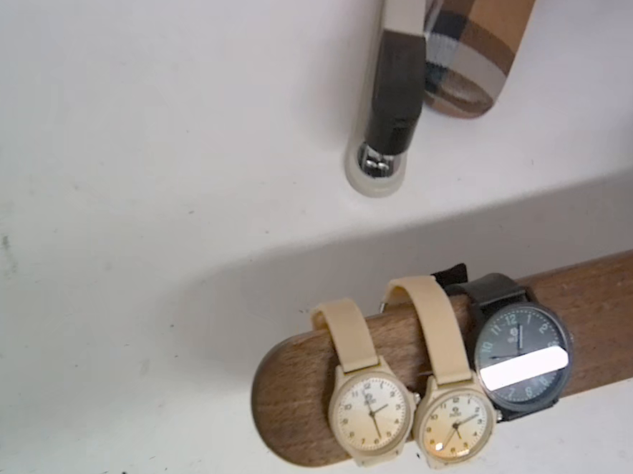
Give your best guess for how wide the black-dial watch located at x=523, y=347 is.
=> 3.8 cm
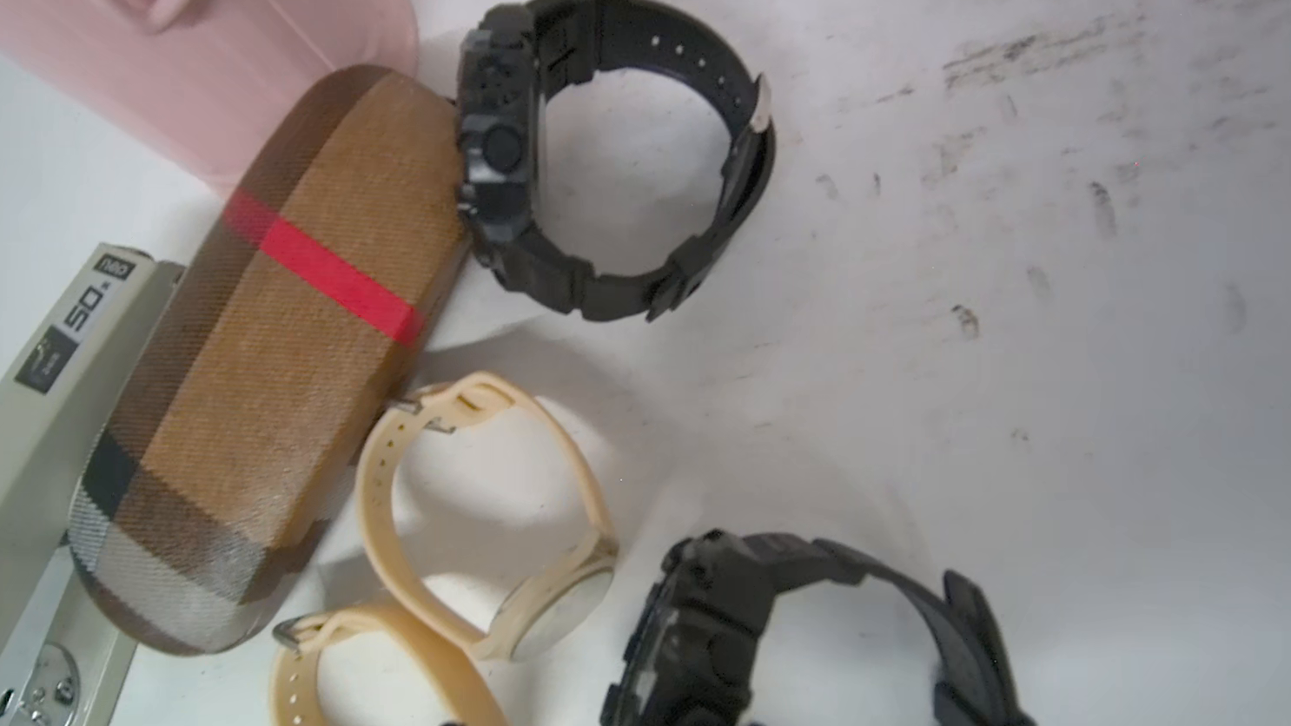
Give your best guess for how wide the tan plaid case is.
=> 5.8 cm
